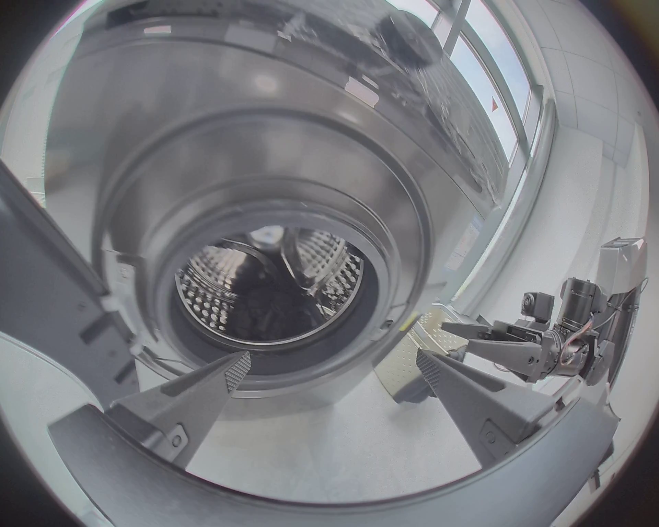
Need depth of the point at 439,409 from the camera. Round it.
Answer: 25 inches
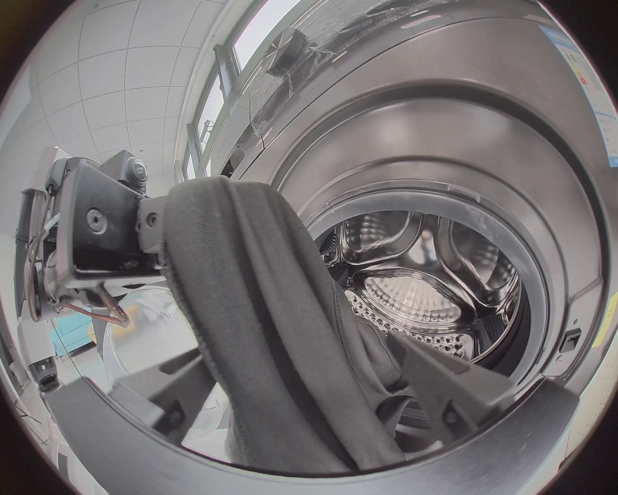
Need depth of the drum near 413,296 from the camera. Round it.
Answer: 16 inches
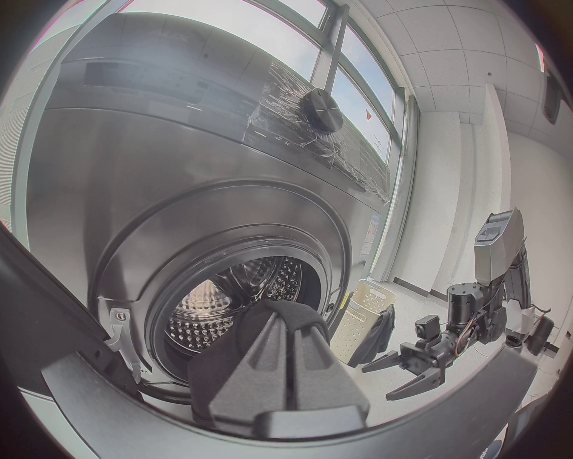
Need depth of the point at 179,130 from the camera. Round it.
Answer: 4 inches
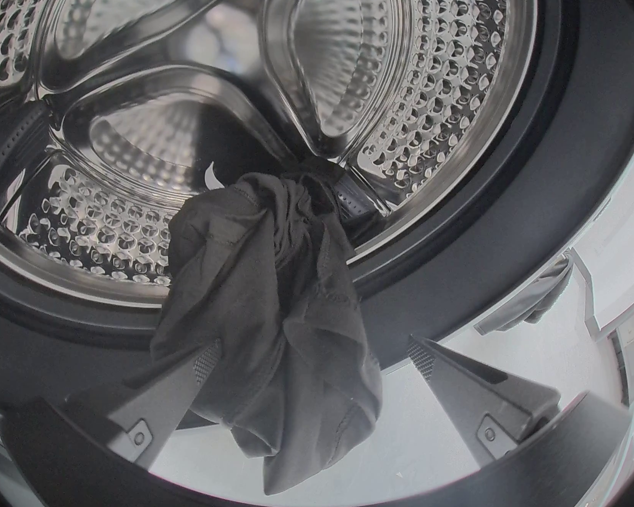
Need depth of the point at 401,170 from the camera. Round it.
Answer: 10 inches
